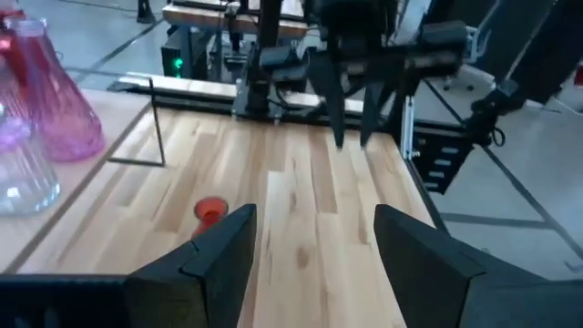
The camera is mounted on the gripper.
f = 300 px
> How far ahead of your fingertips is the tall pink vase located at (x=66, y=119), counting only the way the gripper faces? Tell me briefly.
Around 8.7in forward.
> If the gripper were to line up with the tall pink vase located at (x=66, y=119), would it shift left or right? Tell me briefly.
Left, that's it.
